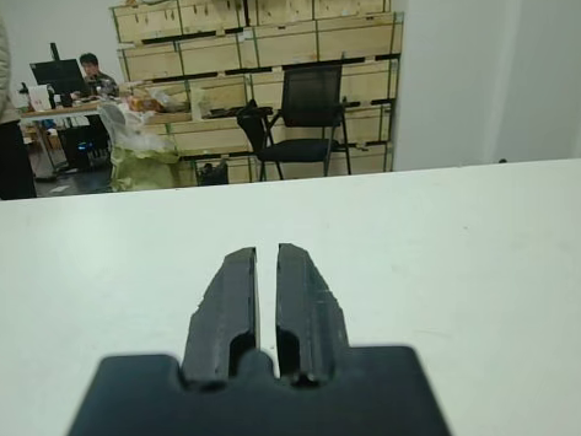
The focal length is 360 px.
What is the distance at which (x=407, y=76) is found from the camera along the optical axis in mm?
2719

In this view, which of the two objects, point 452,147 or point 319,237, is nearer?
point 319,237

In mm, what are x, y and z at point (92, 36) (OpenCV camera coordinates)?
(-1890, -1725, 3612)

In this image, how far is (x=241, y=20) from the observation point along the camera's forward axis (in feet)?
9.77

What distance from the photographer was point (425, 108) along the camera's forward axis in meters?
2.77

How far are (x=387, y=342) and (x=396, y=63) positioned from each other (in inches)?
115.67

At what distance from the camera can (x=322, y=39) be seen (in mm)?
2867

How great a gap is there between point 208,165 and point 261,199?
2.41 metres

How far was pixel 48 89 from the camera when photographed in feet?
11.92

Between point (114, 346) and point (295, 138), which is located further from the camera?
point (295, 138)

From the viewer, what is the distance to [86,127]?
3.76 metres

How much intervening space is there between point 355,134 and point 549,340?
288.7 cm

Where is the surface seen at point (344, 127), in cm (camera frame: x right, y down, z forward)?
(38.2, -64.0, 275.3)

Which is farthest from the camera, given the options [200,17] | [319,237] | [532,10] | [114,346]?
[200,17]

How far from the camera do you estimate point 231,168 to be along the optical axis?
2986 mm

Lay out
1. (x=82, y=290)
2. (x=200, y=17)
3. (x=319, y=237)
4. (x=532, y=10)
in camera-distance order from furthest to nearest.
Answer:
1. (x=200, y=17)
2. (x=532, y=10)
3. (x=319, y=237)
4. (x=82, y=290)

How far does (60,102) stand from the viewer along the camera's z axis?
3735 mm

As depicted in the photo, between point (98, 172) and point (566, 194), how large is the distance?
159.47 inches

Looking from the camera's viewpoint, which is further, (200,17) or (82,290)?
(200,17)

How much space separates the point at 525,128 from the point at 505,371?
3038mm

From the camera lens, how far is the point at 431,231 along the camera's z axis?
1.309 ft

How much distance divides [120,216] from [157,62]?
119.63 inches

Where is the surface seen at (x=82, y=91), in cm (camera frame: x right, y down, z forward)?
(-211.4, -128.2, 378.2)
